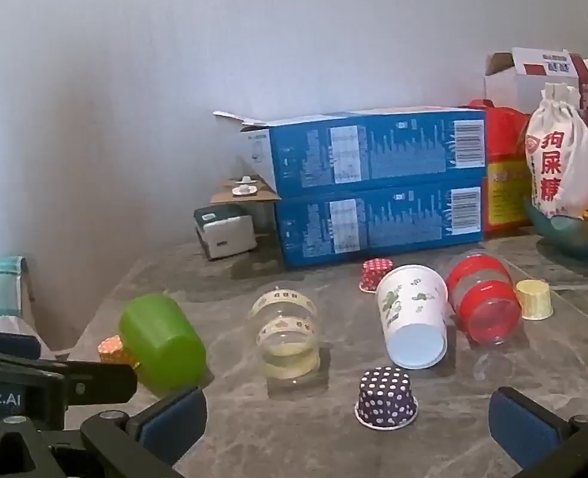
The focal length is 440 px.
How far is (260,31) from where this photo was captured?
772 millimetres

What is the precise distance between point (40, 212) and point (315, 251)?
59.4 cm

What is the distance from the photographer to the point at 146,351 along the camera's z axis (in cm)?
38.0

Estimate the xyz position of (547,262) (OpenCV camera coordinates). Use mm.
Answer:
(334, 25, 524)

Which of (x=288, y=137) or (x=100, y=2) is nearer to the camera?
(x=288, y=137)

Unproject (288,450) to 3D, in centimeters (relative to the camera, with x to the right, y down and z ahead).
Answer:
(-0.7, 14.9, 29.2)

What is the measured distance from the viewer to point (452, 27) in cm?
79.3

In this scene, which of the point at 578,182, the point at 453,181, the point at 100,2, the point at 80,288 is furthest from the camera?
the point at 80,288

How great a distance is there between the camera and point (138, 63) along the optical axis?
766mm

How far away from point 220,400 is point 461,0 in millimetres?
854

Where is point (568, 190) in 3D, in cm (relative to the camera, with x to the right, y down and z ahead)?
(34.0, -7.0, 48.2)

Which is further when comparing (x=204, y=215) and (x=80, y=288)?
(x=80, y=288)

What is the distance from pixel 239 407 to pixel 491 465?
8.06 inches

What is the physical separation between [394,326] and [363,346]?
0.067 metres

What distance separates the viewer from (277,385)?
37.3 cm

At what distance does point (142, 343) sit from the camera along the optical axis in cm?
38.5

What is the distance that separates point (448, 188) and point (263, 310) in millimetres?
360

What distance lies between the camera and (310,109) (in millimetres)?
820

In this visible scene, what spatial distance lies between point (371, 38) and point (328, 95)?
0.469ft

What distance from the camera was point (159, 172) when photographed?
0.826 meters

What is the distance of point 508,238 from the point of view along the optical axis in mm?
629

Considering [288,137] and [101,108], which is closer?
[288,137]

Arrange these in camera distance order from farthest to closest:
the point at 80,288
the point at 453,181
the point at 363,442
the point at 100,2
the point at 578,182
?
1. the point at 80,288
2. the point at 100,2
3. the point at 453,181
4. the point at 578,182
5. the point at 363,442
